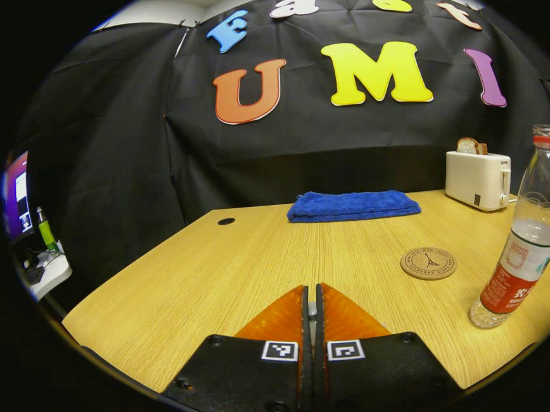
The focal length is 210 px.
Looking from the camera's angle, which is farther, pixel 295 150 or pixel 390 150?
pixel 295 150

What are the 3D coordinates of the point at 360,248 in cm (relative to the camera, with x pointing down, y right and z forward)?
(8.3, 14.2, 30.9)

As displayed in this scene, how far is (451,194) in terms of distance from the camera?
40.5 centimetres

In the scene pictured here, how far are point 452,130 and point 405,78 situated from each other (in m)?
0.23

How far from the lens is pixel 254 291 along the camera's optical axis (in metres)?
0.25

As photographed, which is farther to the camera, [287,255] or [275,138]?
[275,138]

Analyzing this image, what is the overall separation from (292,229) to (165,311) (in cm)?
33.0

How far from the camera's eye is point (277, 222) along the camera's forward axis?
0.51m

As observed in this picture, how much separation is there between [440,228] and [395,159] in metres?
0.30

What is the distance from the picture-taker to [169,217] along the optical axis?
0.76m

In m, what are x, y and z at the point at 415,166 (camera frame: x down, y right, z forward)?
(-0.140, 0.418, 0.486)

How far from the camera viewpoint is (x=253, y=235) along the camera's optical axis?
0.45 m

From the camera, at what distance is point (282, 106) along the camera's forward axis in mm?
578

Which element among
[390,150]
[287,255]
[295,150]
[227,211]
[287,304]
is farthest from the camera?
[227,211]

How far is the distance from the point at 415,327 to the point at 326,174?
53.2 centimetres

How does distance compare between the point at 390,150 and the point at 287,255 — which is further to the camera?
the point at 390,150

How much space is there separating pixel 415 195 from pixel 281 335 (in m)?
0.61

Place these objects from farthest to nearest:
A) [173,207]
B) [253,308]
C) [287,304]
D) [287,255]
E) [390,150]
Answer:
[173,207] > [390,150] > [287,255] > [253,308] > [287,304]

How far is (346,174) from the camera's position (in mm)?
572

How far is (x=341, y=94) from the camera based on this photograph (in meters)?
0.50

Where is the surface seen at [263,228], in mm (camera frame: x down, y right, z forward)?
(62, -28, 482)

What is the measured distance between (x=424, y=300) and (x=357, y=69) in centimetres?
68.4

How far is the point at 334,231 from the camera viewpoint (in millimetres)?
395
